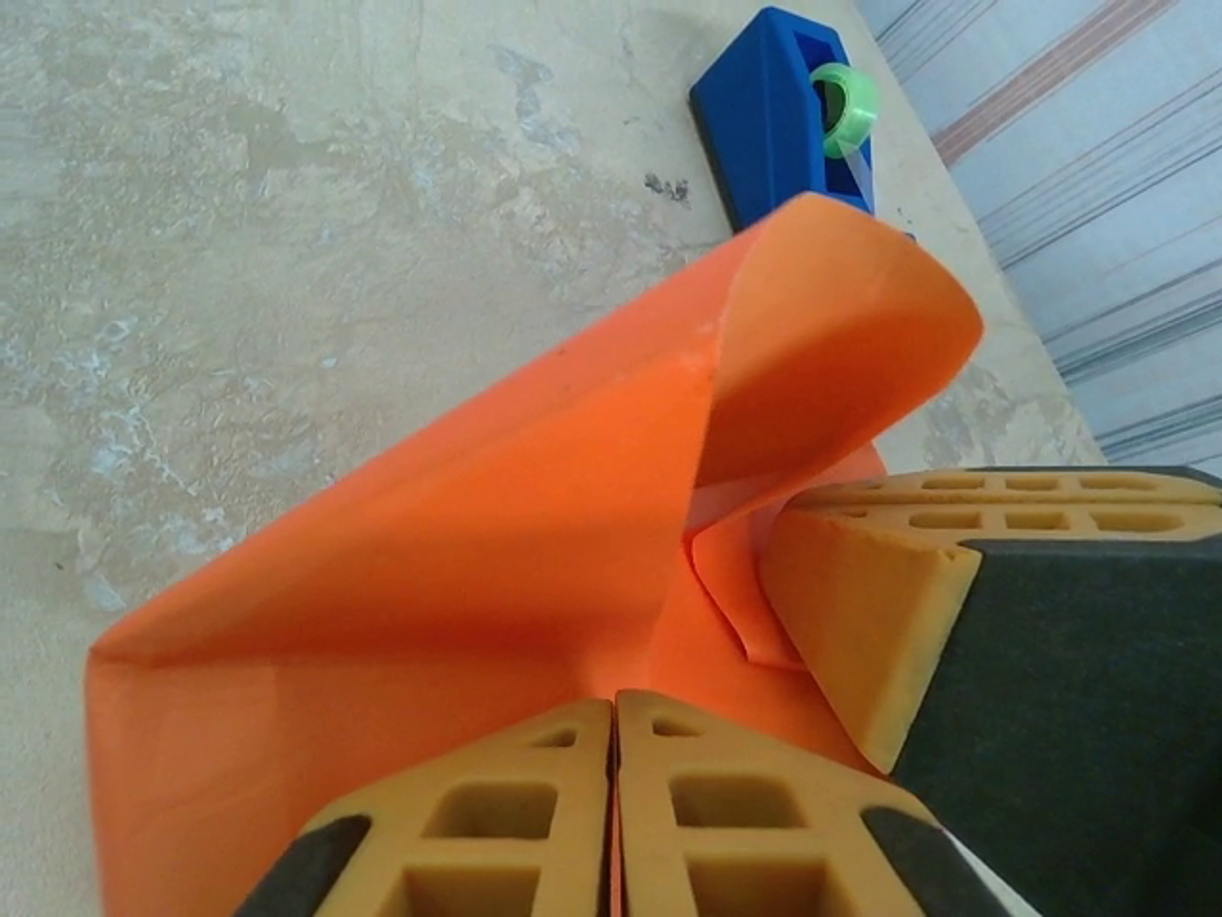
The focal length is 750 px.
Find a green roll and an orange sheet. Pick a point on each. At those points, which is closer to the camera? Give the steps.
Green roll: pixel (850, 96), depth ≈ 37.2 cm
Orange sheet: pixel (493, 574), depth ≈ 7.3 cm
Depths: 7.3 < 37.2
Closer: orange sheet
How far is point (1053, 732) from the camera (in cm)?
9.4
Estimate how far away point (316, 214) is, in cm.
27.7
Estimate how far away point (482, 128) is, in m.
0.336
